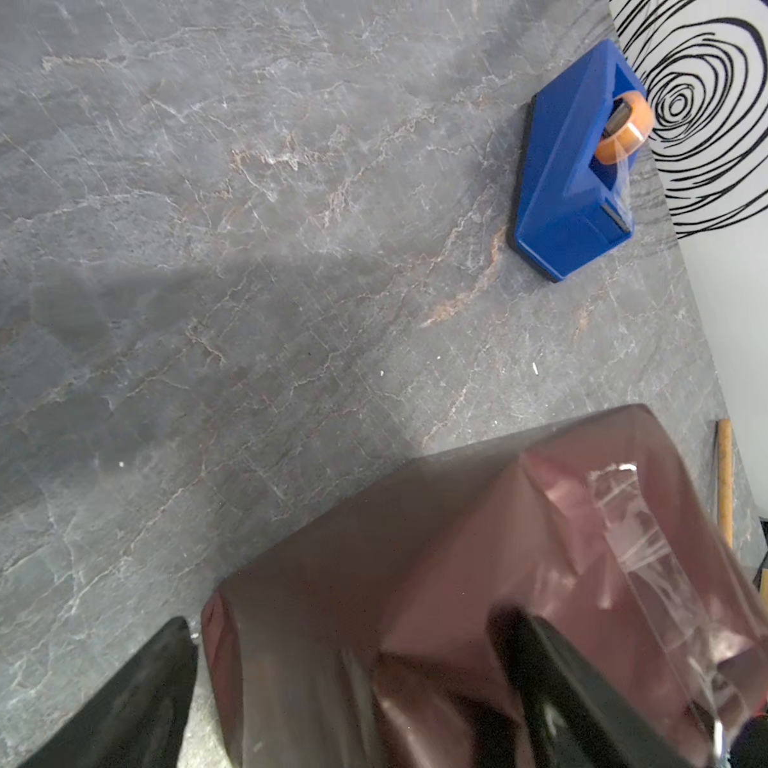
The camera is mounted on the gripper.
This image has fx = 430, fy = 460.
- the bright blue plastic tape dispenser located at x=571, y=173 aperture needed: 0.078 m
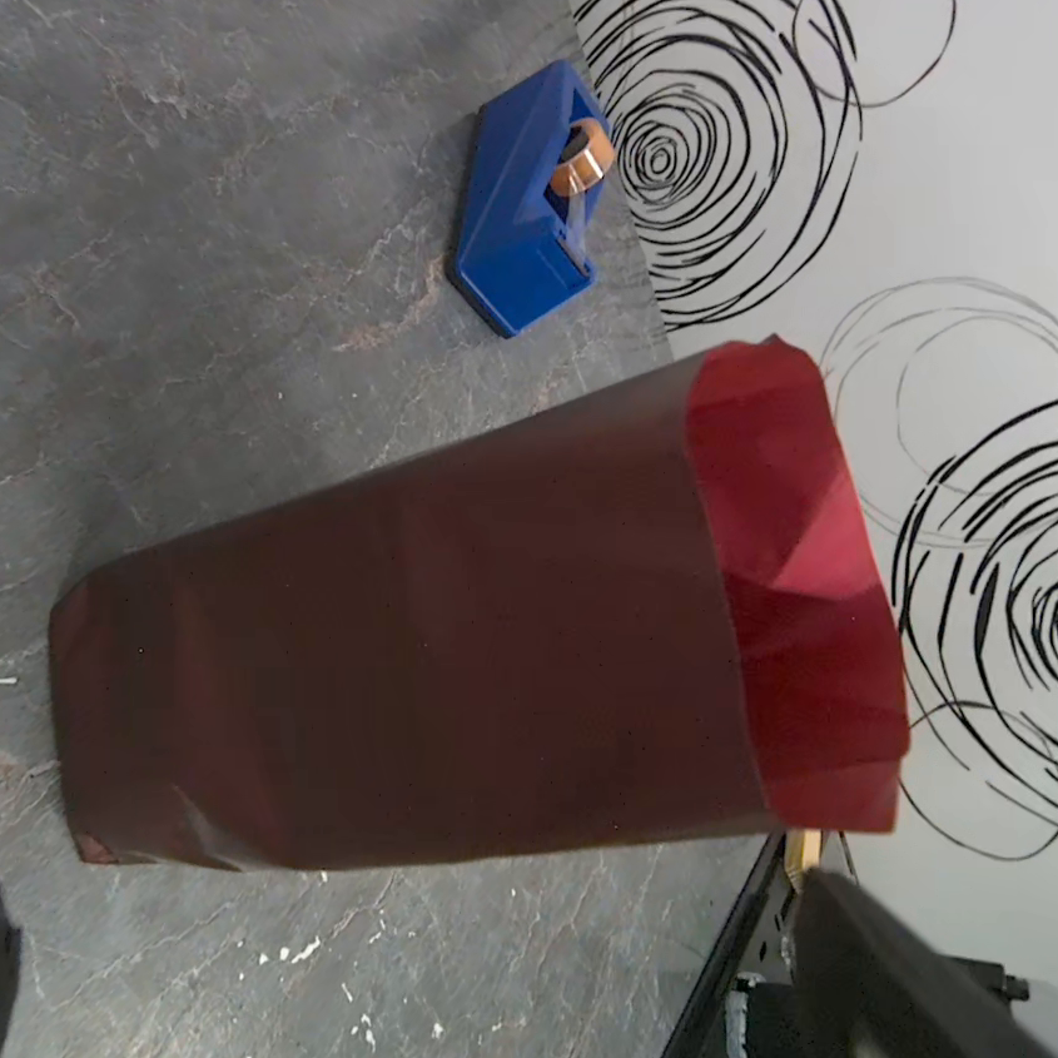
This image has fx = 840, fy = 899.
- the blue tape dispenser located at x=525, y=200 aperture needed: 0.077 m
